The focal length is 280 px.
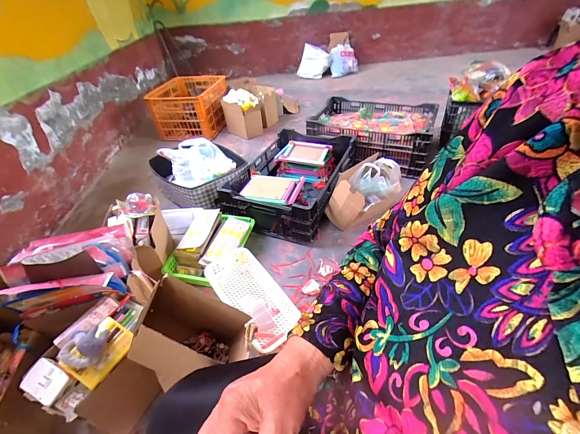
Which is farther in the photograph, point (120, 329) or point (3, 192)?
point (3, 192)

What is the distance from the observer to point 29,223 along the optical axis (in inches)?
47.12

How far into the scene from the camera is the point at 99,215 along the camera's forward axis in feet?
4.816

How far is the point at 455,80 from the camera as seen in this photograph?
1.545 metres

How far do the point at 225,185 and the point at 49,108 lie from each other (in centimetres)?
103.1

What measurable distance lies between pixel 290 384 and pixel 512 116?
0.260m

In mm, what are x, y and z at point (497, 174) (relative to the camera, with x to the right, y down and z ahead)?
(123, -25, 168)

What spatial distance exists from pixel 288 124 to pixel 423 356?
87.16 inches

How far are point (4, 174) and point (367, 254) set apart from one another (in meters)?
1.451

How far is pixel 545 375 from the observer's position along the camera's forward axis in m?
0.133

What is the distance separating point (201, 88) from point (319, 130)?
1.481 m

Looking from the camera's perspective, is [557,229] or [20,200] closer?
[557,229]

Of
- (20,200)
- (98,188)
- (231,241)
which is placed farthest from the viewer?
(98,188)

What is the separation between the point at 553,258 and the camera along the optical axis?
11.0 cm

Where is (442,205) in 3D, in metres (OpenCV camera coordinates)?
(0.104, -0.008, 0.193)

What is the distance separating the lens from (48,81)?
1382mm

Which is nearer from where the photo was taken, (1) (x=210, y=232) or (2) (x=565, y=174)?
(2) (x=565, y=174)

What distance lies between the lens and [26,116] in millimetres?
1275

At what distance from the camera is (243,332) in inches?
23.02

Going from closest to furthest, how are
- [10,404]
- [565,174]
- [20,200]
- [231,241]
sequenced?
1. [565,174]
2. [10,404]
3. [231,241]
4. [20,200]

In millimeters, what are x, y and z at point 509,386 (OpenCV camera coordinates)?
(111, 86, 143)

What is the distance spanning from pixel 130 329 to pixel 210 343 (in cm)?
19.9

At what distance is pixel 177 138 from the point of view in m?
2.111
